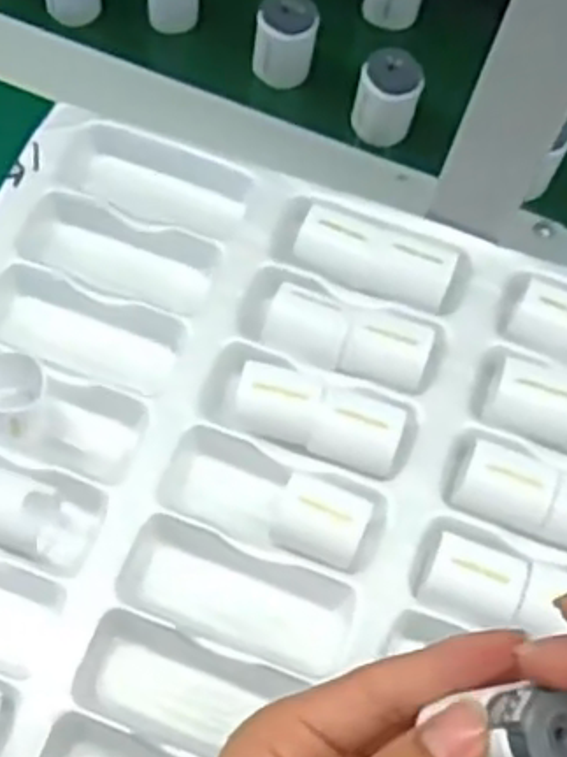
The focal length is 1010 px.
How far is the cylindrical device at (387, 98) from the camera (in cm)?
51.8
